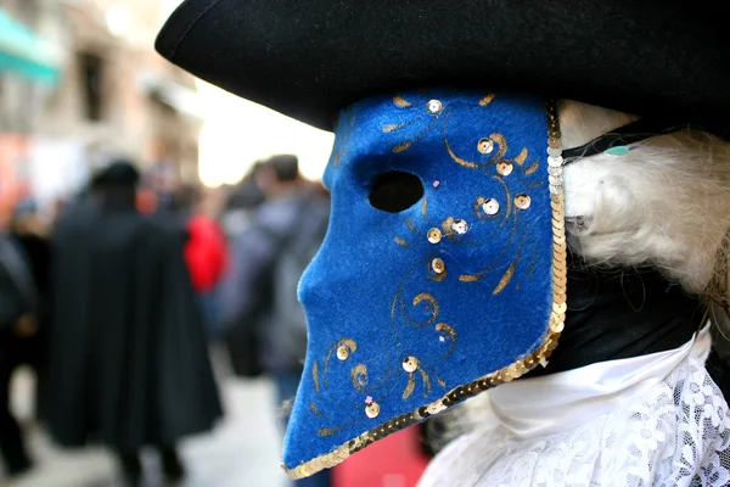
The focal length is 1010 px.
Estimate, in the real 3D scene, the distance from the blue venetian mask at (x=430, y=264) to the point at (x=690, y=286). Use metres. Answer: 0.156 m
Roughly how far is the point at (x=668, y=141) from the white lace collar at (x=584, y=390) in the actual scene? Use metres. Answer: 0.149 m
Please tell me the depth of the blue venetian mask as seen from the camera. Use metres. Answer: 0.579 m
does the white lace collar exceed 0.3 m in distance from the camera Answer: Yes
